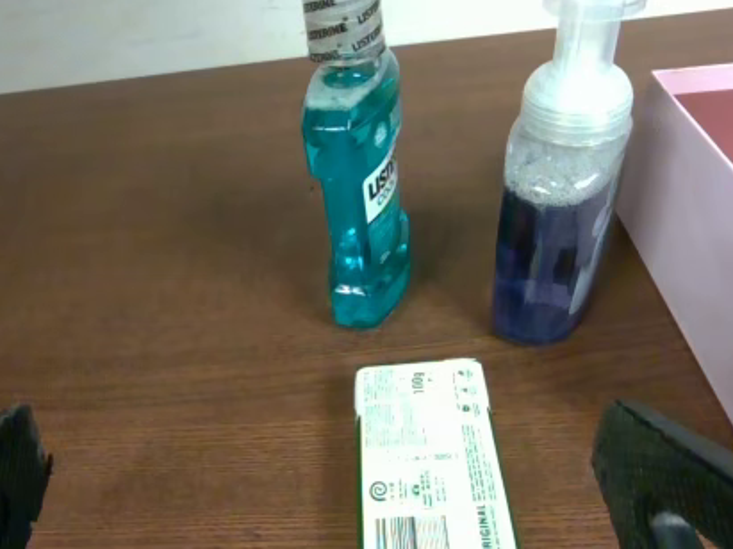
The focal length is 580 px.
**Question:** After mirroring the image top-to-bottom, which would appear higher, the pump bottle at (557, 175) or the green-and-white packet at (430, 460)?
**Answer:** the green-and-white packet

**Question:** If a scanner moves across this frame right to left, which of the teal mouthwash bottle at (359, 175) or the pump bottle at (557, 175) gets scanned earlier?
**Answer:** the pump bottle

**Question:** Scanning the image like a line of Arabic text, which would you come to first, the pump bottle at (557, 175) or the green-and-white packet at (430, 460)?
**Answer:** the pump bottle

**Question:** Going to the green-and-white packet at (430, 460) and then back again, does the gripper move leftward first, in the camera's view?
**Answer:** no

